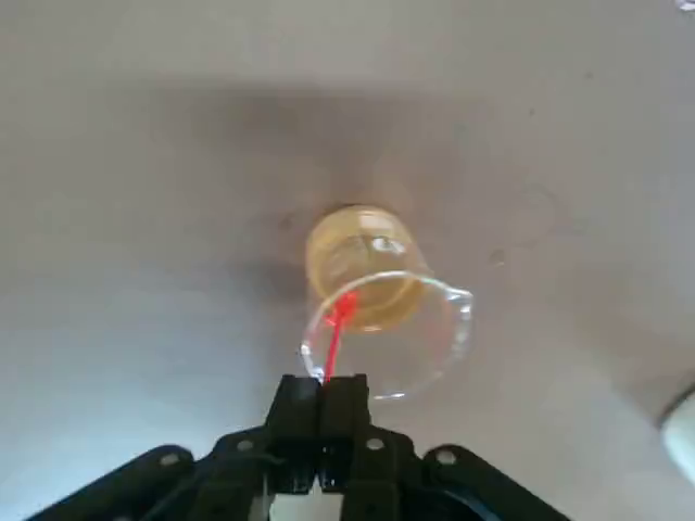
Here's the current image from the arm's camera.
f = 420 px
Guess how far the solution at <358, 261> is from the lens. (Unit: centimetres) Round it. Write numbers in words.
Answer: twenty centimetres
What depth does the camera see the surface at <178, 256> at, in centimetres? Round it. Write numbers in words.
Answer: twenty-seven centimetres
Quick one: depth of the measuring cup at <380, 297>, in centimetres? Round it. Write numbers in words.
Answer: twenty-six centimetres
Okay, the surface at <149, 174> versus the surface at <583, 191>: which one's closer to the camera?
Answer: the surface at <149, 174>
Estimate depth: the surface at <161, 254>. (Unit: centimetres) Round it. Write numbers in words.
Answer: twenty-six centimetres
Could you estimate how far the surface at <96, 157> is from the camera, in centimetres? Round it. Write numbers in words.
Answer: twenty-three centimetres
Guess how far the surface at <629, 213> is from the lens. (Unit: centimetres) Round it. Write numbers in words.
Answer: twenty-nine centimetres
